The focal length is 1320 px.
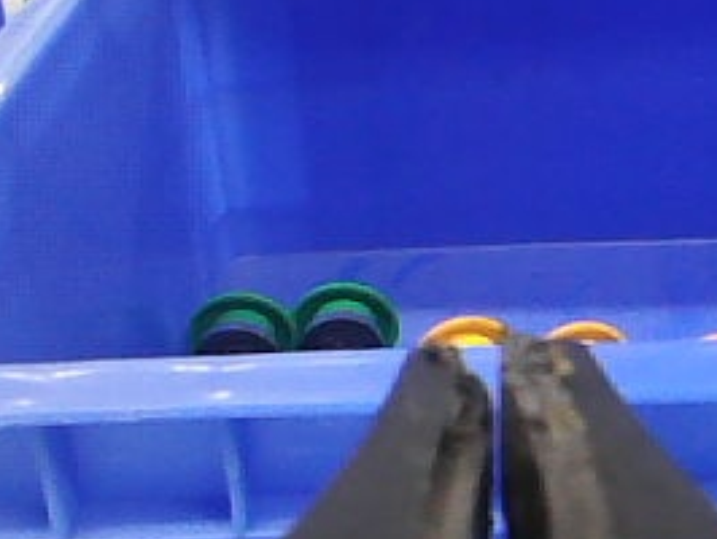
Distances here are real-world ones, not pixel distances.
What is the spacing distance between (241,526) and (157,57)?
0.27 meters

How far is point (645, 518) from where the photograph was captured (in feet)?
0.28

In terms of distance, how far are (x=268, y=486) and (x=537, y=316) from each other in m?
0.29

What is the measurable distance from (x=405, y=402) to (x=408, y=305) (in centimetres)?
41.1

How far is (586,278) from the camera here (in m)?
0.53

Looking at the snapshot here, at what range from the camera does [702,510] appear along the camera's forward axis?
0.281 ft

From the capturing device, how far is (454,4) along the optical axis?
49.5 cm

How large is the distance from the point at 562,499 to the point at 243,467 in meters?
0.14

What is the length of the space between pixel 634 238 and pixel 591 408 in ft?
1.48

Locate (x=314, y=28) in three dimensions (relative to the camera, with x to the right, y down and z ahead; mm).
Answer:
(-17, -92, 504)

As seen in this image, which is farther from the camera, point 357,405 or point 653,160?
point 653,160

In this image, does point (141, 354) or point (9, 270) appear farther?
point (141, 354)

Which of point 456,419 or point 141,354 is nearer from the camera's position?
point 456,419

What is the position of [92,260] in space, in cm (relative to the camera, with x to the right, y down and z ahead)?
(-7.4, -0.3, 38.1)

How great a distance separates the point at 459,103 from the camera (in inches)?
20.33

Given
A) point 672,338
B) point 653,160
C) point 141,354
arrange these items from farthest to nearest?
point 653,160 > point 672,338 > point 141,354

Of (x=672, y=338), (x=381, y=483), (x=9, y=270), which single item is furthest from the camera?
(x=672, y=338)

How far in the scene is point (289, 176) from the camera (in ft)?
1.77

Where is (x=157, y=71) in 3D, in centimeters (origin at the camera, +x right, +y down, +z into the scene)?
(-6.9, -6.8, 45.9)

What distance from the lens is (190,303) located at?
19.47 inches

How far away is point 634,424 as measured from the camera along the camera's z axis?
0.329 ft

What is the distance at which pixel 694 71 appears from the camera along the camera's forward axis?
502 mm

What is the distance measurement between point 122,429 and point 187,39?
0.30 m
